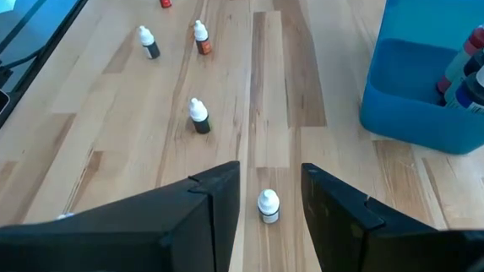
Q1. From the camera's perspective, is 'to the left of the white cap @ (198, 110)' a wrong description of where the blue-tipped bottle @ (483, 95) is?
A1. yes

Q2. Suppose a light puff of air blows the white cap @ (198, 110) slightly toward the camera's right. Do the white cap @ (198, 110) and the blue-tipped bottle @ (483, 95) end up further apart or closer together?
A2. closer together

